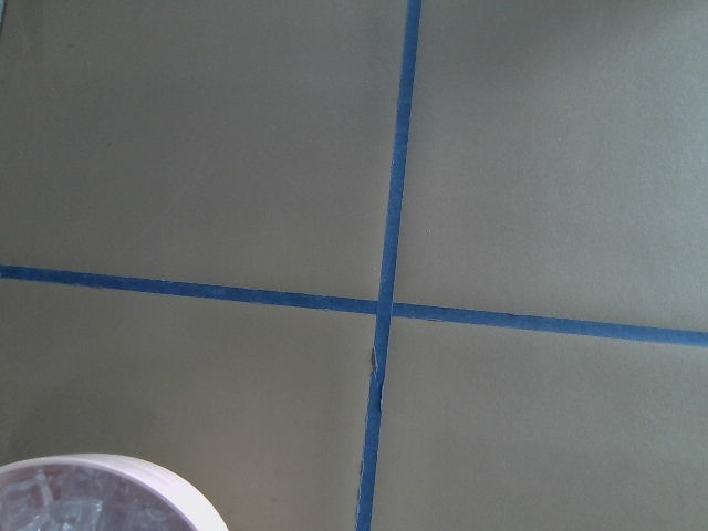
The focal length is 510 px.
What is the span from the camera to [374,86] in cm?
38.0

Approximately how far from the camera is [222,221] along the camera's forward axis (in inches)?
14.84

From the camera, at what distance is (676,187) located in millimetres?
362

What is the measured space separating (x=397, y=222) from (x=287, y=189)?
0.279 feet

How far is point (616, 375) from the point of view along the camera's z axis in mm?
353

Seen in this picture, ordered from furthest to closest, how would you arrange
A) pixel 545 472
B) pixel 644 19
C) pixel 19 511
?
pixel 644 19
pixel 545 472
pixel 19 511

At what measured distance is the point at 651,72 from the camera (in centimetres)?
37.0

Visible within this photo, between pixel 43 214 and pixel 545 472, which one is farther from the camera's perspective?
pixel 43 214

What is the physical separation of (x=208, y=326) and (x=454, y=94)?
0.810ft

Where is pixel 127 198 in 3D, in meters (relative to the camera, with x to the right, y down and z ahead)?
(-0.170, -0.049, 0.382)

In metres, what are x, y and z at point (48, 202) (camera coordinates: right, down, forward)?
(-0.232, -0.046, 0.385)

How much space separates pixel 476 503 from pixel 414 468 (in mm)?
48

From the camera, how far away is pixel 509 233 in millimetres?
365

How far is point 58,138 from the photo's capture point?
0.390 metres

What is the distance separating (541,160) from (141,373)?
0.327 m

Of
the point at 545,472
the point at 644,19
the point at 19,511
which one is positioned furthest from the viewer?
the point at 644,19

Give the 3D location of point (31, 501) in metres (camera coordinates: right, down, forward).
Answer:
(-0.192, 0.141, 0.302)

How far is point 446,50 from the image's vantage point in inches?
14.96

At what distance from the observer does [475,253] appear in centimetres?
36.5

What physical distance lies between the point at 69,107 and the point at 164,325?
185mm

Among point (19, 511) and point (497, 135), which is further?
point (497, 135)

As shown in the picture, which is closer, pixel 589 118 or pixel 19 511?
pixel 19 511

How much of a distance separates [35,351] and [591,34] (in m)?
0.470
